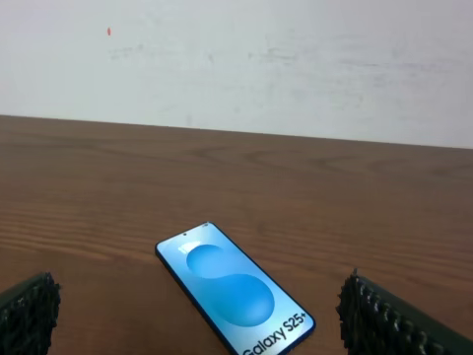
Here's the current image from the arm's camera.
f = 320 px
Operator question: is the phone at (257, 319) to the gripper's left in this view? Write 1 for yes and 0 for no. 0
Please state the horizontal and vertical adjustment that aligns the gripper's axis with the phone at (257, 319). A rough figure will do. 0.05 metres to the right, 0.15 metres down
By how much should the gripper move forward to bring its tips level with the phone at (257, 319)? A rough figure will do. 0.12 metres
